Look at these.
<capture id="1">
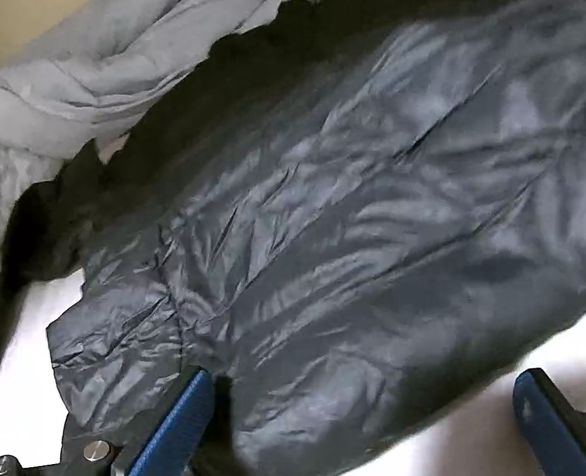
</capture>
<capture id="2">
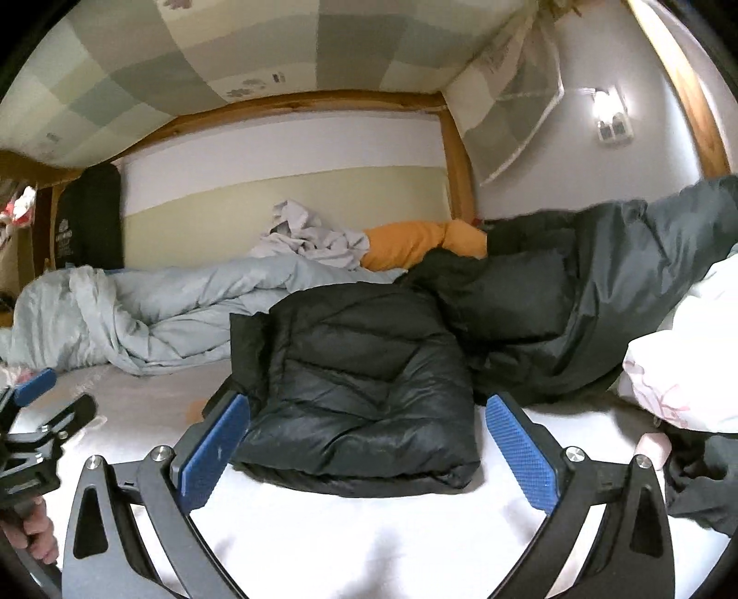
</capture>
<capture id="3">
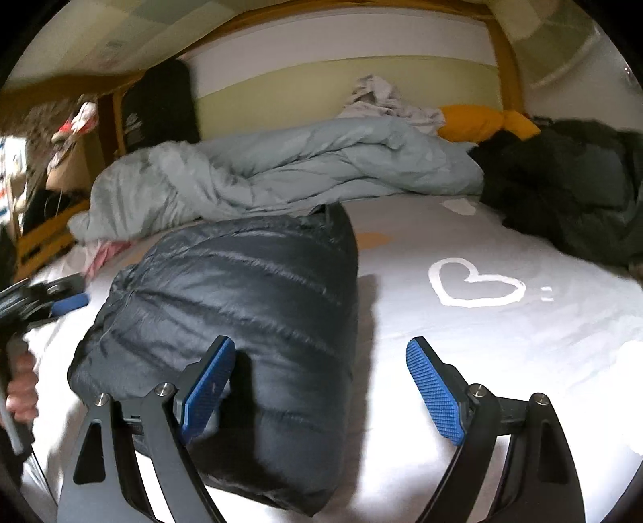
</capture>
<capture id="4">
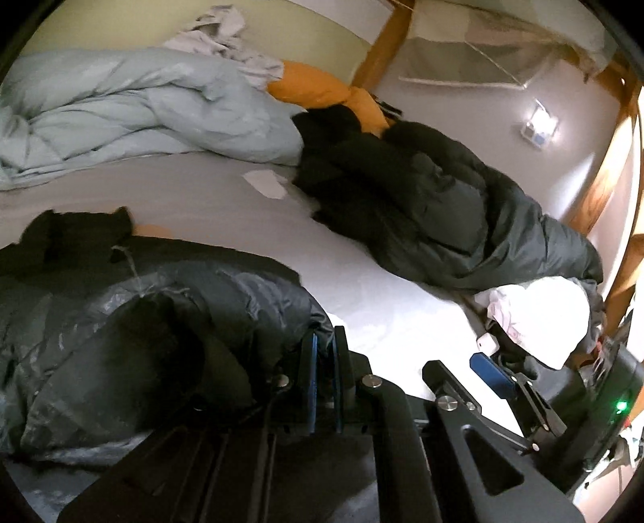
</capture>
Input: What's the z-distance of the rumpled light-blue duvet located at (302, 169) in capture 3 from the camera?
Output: Roughly 26.1 inches.
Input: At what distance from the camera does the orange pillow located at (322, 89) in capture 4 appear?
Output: Roughly 26.3 inches.
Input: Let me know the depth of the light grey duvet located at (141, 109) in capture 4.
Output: Roughly 12.7 inches.
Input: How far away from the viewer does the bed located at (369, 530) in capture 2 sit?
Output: Roughly 7.4 inches.
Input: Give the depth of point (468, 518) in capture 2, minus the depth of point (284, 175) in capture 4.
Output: -15.0 inches.
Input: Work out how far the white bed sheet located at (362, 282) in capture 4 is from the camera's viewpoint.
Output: Roughly 14.6 inches.
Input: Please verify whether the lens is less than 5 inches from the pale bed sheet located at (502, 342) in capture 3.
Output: Nope.
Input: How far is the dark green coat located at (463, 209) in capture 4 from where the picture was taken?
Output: Roughly 12.8 inches.
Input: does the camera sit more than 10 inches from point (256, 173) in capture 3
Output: Yep.
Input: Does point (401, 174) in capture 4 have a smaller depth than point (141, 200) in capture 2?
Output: Yep.
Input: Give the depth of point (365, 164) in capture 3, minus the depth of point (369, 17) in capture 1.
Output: 11.0 inches.
